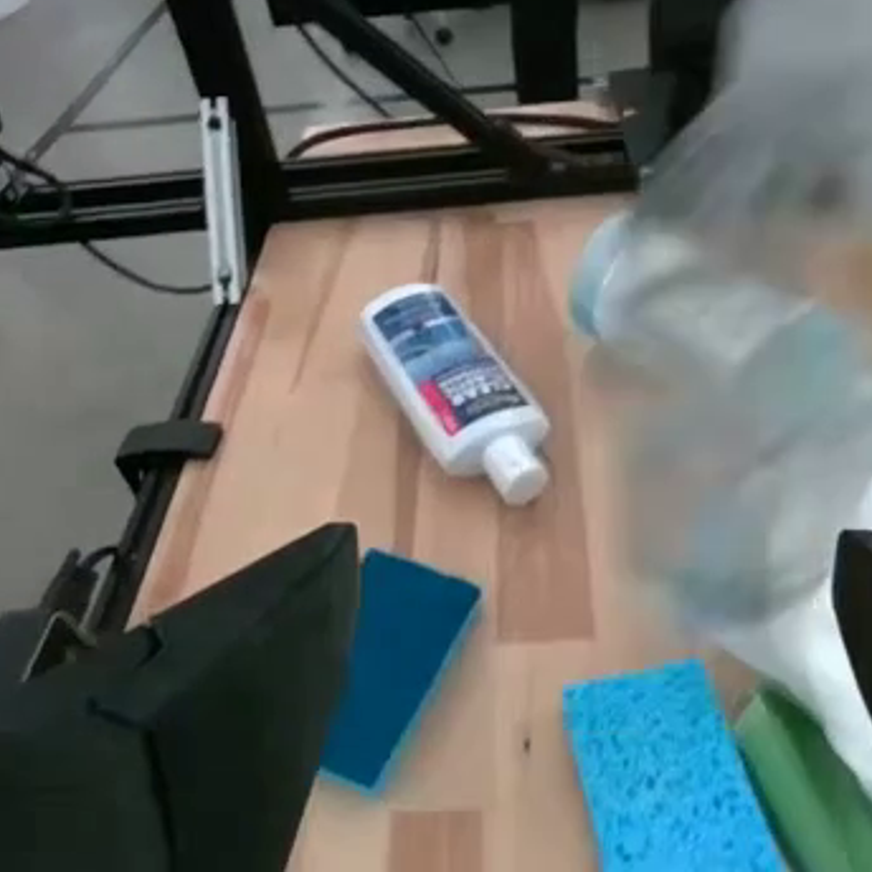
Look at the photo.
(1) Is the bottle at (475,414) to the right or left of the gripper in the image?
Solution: left
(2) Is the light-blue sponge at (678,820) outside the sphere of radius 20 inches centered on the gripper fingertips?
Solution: no
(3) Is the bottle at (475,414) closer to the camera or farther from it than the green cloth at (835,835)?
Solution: farther
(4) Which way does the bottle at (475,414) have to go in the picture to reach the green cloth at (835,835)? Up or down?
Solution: down
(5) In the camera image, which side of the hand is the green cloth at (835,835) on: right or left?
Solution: right
